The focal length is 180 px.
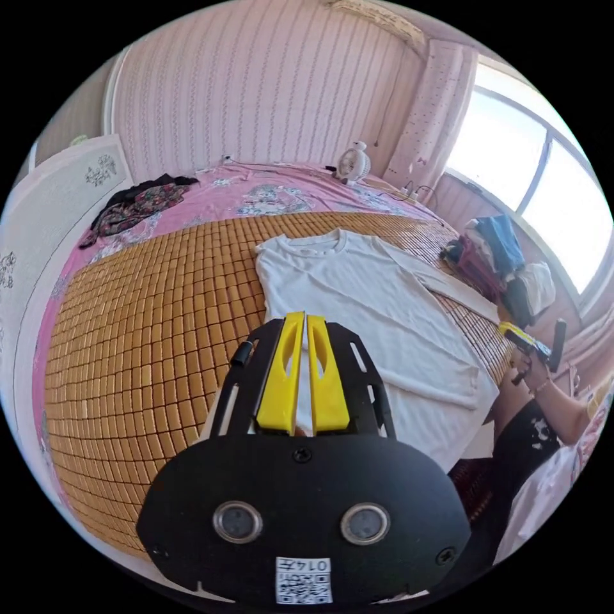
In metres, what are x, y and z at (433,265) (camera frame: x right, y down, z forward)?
(0.503, -0.188, 0.615)

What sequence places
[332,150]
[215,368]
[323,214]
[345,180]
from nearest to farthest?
[215,368]
[323,214]
[345,180]
[332,150]

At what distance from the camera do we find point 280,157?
4.359 ft

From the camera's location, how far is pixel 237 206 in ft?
2.124

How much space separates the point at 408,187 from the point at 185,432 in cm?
243.3

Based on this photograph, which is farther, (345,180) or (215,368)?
(345,180)

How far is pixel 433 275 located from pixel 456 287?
110 mm

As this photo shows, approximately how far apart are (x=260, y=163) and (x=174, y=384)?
5.598 feet

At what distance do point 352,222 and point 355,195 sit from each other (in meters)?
0.438

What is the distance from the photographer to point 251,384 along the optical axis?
0.072 metres

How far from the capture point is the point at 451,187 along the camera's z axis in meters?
1.231

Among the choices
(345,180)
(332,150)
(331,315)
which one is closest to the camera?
(331,315)

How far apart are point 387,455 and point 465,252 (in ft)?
3.004

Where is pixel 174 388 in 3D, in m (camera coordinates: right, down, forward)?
(-0.233, 0.131, 0.242)

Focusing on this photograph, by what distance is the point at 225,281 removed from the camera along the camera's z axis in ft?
1.295

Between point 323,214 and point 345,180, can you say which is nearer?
point 323,214

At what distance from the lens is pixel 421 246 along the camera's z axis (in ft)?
2.259

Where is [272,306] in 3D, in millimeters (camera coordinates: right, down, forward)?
(-76, -11, 361)

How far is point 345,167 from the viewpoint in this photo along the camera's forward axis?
3.345 ft

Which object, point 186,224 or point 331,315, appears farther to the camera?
point 186,224

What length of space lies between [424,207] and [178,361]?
175.0 cm

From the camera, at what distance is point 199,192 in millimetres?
732

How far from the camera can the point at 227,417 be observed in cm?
6.0
